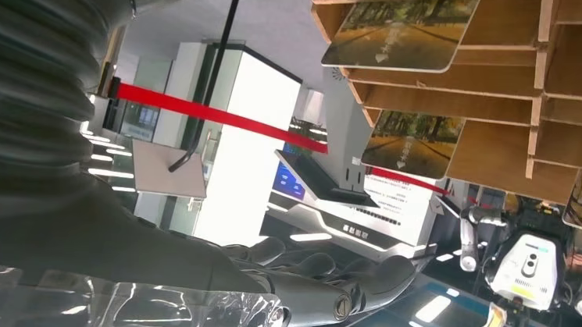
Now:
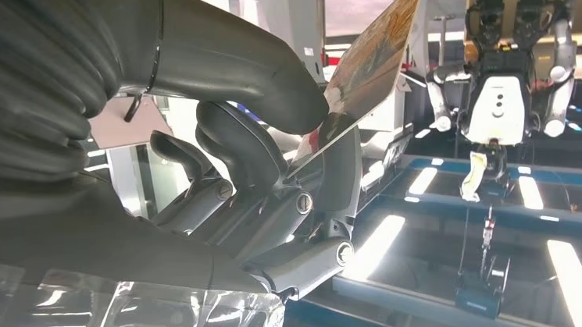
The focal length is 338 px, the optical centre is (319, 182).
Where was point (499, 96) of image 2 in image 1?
[532, 256]
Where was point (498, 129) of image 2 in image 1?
[524, 288]
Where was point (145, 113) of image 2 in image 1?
[190, 169]
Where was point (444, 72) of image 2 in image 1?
[479, 214]
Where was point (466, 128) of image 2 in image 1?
[491, 276]
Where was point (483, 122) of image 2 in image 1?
[510, 277]
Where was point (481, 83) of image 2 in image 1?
[516, 237]
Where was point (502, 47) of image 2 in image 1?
[544, 209]
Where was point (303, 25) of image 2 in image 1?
[358, 137]
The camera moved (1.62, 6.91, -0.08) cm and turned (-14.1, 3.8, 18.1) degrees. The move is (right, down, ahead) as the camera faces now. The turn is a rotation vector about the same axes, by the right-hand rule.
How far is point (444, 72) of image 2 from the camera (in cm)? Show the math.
Same point in image 1: (479, 214)
Lens distortion: small
Corrected for the turn = (479, 214) rotated by (14.1, -3.8, -18.1) degrees = (445, 84)
Shift in y = 84 - 72 = 12 px
Pixels from centre = 84 - 182 = -98 px
Depth = (focal length · move down - pixels from centre · move ahead) / shift = (338 · 6.91 - (-98) · (-0.08)) / 12 = (2335.58 - 7.84) / 12 = 2327.74 / 12 = 194.0 cm
